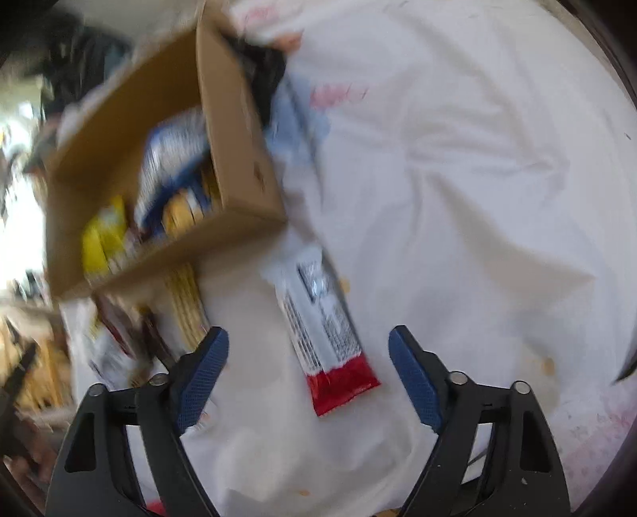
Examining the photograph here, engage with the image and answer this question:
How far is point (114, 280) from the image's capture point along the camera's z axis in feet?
0.458

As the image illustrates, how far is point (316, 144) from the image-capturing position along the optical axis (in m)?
0.179

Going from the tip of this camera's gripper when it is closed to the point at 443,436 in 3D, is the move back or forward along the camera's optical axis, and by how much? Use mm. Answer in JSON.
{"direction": "back", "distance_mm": 84}

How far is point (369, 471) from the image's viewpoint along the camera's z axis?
12.1 cm

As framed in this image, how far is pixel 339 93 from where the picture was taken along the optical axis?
0.584 ft

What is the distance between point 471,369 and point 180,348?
23.5 centimetres

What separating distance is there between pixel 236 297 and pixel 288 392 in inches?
3.27

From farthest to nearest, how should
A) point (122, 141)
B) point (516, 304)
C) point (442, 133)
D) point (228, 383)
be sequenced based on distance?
point (122, 141), point (228, 383), point (442, 133), point (516, 304)

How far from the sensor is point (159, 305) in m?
0.211

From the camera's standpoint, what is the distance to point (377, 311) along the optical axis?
144 mm

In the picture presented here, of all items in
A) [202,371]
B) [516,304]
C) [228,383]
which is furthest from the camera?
[228,383]

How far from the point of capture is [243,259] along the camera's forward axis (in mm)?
190

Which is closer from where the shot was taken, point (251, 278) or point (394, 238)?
point (394, 238)

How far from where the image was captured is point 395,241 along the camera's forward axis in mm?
148

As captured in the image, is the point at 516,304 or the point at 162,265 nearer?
the point at 516,304

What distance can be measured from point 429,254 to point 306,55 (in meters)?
0.254

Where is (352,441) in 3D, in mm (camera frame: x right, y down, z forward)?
(29, 118, 131)

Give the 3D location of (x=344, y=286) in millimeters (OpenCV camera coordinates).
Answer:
(23, 14, 153)

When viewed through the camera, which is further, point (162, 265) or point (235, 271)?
point (235, 271)

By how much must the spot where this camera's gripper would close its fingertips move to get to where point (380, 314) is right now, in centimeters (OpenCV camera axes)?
(4.2, -0.6, 1.4)

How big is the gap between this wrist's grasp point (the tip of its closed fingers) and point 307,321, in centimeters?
1.2

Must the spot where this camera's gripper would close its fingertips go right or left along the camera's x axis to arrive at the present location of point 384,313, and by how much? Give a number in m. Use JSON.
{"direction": "right", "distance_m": 0.045}

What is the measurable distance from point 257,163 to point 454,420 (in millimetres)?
176

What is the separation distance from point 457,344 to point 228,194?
0.496ft

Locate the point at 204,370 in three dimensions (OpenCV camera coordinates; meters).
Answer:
(-0.040, 0.040, 0.081)

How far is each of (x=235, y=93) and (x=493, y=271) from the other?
0.221m

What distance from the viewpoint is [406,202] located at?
0.490 ft
